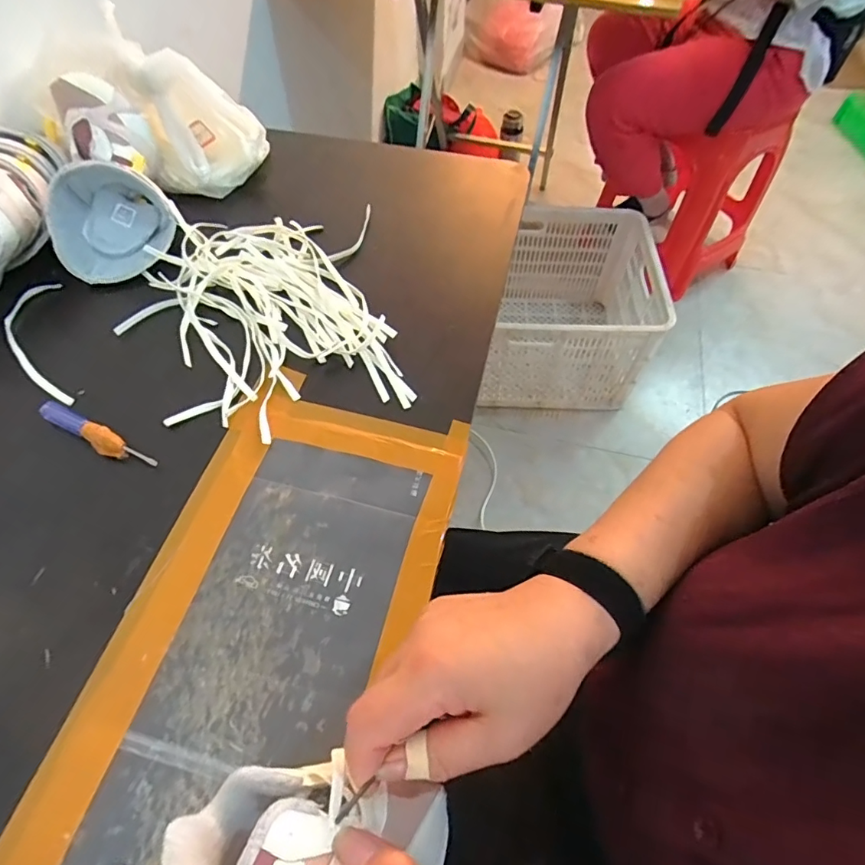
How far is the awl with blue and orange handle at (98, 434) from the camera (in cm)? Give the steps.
Endpoints: (47, 401), (152, 467)
Real size ≈ 10.6 cm
Apparent size = sqrt((152 - 47)^2 + (467 - 401)^2) = 124 px
Focal length ≈ 500 px
Distance from the camera = focal length * real size / apparent size = 500 * 10.6 / 124 = 42.7 cm
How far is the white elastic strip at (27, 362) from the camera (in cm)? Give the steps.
Endpoints: (50, 282), (63, 404)
Real size ≈ 11.8 cm
Apparent size = sqrt((63 - 50)^2 + (404 - 282)^2) = 123 px
Distance from the camera = focal length * real size / apparent size = 500 * 11.8 / 123 = 48.0 cm
